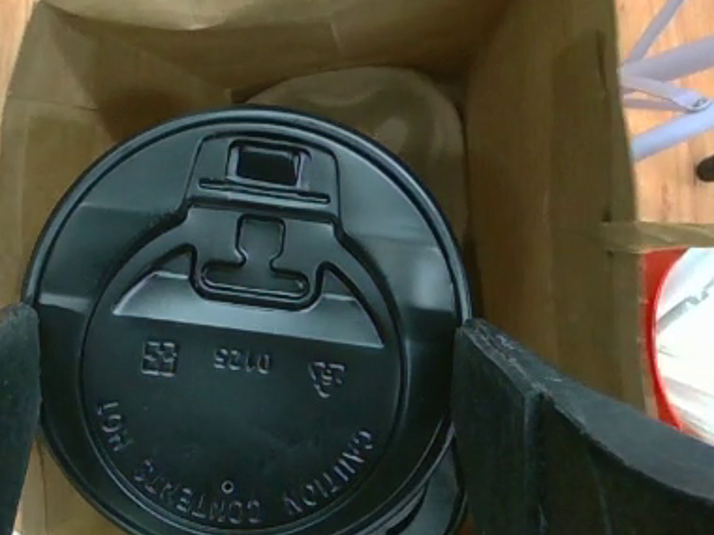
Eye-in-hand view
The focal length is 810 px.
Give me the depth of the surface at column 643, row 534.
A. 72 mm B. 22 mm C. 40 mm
A
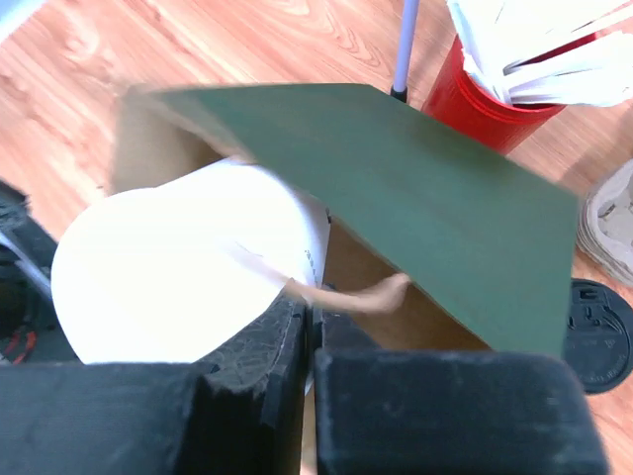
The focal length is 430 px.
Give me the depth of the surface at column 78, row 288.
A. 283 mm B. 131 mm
B
